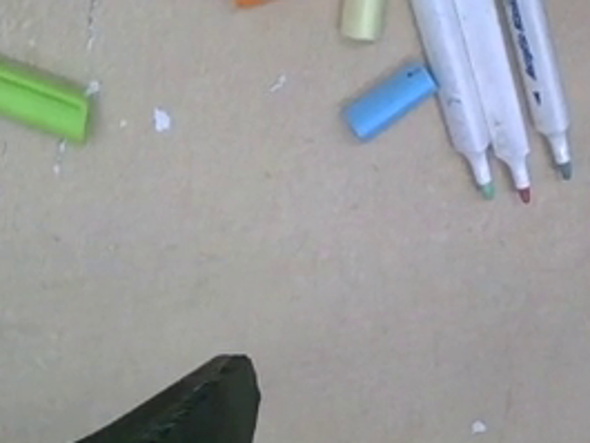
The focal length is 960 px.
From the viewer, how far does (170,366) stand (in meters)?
0.336

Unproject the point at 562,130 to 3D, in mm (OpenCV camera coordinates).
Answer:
(91, -31, 317)

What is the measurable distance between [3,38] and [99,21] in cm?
2.6

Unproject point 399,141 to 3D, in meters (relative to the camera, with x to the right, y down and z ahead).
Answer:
(0.036, -0.027, 0.322)

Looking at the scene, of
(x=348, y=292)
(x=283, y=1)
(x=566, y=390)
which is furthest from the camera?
(x=566, y=390)

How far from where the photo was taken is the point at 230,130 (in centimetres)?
31.3

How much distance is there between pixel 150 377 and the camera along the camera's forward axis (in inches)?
13.26

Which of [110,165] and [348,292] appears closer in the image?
[110,165]

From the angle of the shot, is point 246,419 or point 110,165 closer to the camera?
point 246,419

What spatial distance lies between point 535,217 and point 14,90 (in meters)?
0.173

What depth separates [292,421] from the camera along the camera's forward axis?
1.149 ft

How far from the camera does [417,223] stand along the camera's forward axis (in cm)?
33.2

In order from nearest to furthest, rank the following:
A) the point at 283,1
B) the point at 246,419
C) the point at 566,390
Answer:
the point at 246,419
the point at 283,1
the point at 566,390

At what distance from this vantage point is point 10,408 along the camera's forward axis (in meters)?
0.333

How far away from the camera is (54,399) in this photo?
33.4 centimetres

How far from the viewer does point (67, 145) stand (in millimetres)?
307

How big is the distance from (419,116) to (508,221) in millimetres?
52

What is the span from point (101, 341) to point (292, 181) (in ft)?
0.263

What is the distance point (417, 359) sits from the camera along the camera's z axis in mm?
350

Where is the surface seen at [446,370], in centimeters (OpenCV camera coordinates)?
(5.7, 5.5, 35.3)

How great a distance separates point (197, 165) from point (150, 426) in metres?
0.205

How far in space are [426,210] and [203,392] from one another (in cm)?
21.4
